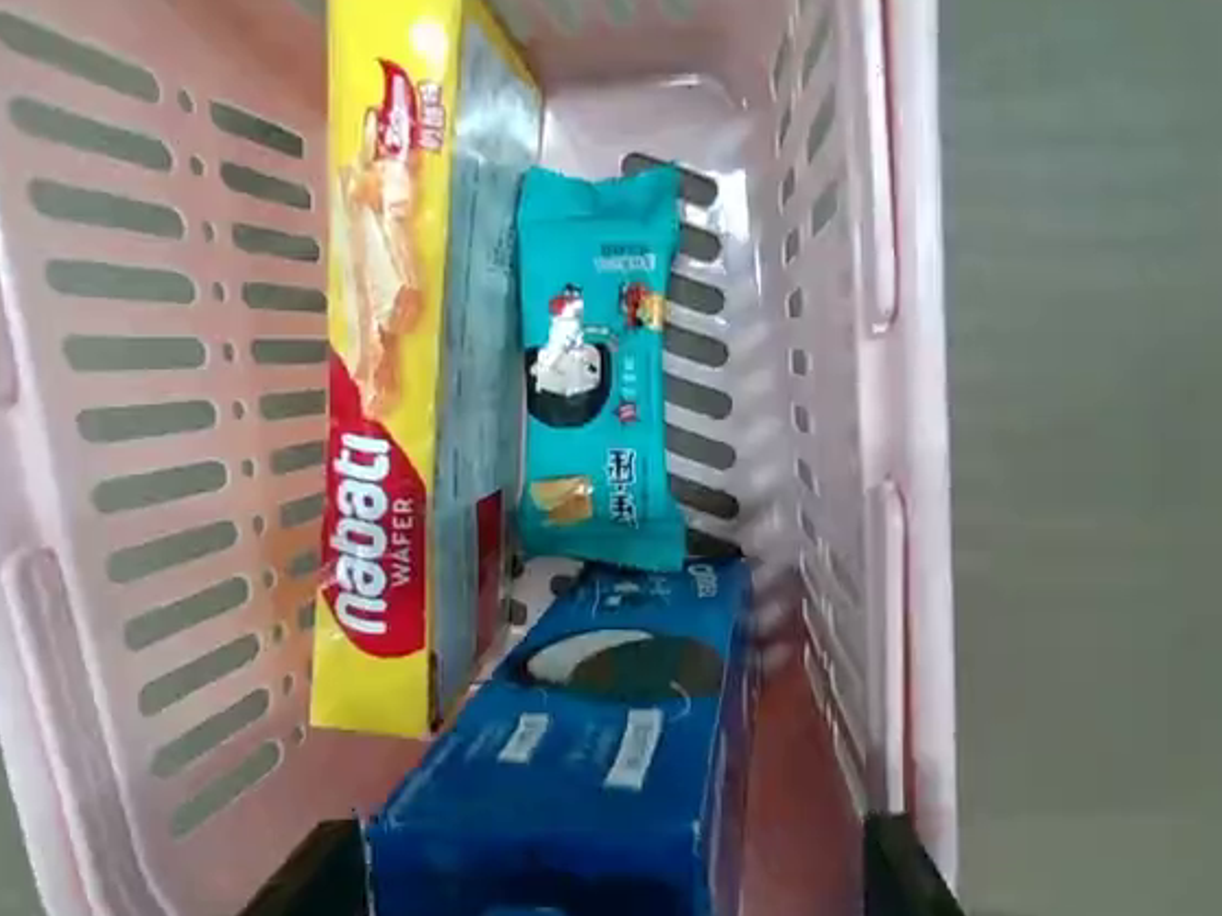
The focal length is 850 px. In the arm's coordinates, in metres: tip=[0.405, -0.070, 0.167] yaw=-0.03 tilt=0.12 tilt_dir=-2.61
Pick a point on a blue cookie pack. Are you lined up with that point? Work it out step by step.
Blue cookie pack: pixel (591, 809)
Where the gripper would land: (623, 822)
Gap right in the image ~ -0.004 m
Gap up in the image ~ 0.007 m
Image right, in the arm's axes = (cos(yaw), sin(yaw)) = (cos(-0.03), sin(-0.03)) = (1.000, -0.030)
Image up, in the arm's axes = (-sin(yaw), cos(yaw)) = (0.030, 1.000)
Move = gap right * image right + gap up * image up = -0.004 * (1.000, -0.030) + 0.007 * (0.030, 1.000) = (-0.004, 0.007) m
Goal = tip + move = (0.405, -0.070) + (-0.004, 0.007) = (0.401, -0.063) m
Length of the move = sqrt((-0.004)**2 + 0.007**2) = 0.008 m
Lined up (within 0.02 m)? 0.008 < 0.02, so yes
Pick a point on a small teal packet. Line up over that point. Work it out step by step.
Small teal packet: pixel (597, 370)
Where the gripper would land: (623, 822)
Gap right in the image ~ -0.026 m
Gap up in the image ~ 0.082 m
Image right, in the arm's axes = (cos(yaw), sin(yaw)) = (cos(-0.03), sin(-0.03)) = (1.000, -0.030)
Image up, in the arm's axes = (-sin(yaw), cos(yaw)) = (0.030, 1.000)
Move = gap right * image right + gap up * image up = -0.026 * (1.000, -0.030) + 0.082 * (0.030, 1.000) = (-0.024, 0.083) m
Goal = tip + move = (0.405, -0.070) + (-0.024, 0.083) = (0.381, 0.013) m
Length of the move = sqrt((-0.024)**2 + 0.083**2) = 0.086 m
Lined up before moving (within 0.02 m)? 0.086 >= 0.02, so no
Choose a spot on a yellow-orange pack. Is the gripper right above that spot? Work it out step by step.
Yellow-orange pack: pixel (401, 370)
Where the gripper would land: (623, 822)
Gap right in the image ~ -0.066 m
Gap up in the image ~ 0.083 m
Image right, in the arm's axes = (cos(yaw), sin(yaw)) = (cos(-0.03), sin(-0.03)) = (1.000, -0.030)
Image up, in the arm's axes = (-sin(yaw), cos(yaw)) = (0.030, 1.000)
Move = gap right * image right + gap up * image up = -0.066 * (1.000, -0.030) + 0.083 * (0.030, 1.000) = (-0.064, 0.085) m
Goal = tip + move = (0.405, -0.070) + (-0.064, 0.085) = (0.341, 0.015) m
Length of the move = sqrt((-0.064)**2 + 0.085**2) = 0.106 m
Lined up (within 0.02 m)? 0.106 >= 0.02, so no
